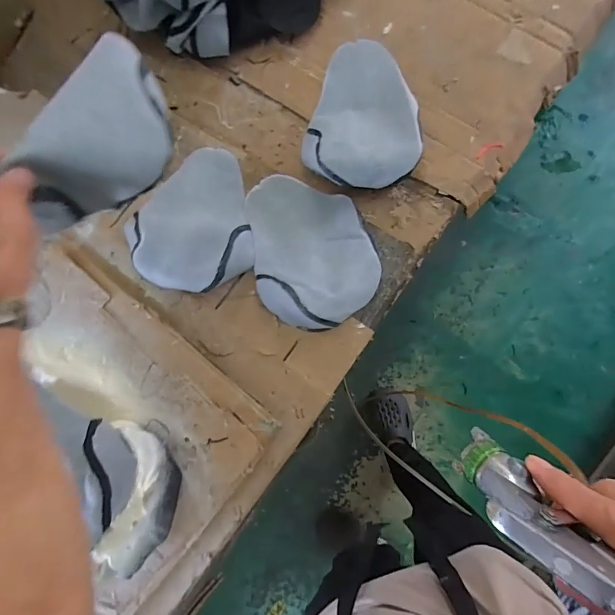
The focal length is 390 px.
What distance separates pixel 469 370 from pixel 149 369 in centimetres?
105.1

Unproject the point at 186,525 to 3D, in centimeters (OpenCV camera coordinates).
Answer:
(-19.0, 34.4, 61.8)

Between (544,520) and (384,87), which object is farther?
(384,87)

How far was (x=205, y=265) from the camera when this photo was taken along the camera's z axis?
0.602 metres

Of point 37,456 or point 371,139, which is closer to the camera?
point 37,456

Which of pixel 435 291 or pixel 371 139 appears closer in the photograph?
pixel 371 139

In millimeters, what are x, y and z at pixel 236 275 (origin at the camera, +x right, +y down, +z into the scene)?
(-113, -52, 626)

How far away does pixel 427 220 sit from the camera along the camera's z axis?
669 mm

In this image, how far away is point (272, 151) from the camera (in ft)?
2.355

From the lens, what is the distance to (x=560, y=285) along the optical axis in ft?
4.318

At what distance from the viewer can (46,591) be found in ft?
0.875

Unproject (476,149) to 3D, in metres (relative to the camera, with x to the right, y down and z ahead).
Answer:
(0.295, -0.276, 0.684)

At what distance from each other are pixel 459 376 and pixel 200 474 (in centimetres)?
97.1

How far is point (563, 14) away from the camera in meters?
0.695

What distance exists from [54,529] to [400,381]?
3.801 ft

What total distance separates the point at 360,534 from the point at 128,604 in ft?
2.771

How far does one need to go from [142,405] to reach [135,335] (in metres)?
0.114

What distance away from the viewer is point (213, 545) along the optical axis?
24.84 inches

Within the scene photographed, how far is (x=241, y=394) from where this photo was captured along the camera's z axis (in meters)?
0.609

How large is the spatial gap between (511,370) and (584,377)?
0.220 metres

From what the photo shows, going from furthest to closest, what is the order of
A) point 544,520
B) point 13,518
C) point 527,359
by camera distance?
1. point 527,359
2. point 13,518
3. point 544,520

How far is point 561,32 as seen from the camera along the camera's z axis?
2.270 feet

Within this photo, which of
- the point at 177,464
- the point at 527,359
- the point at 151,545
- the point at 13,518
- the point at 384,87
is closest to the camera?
the point at 13,518
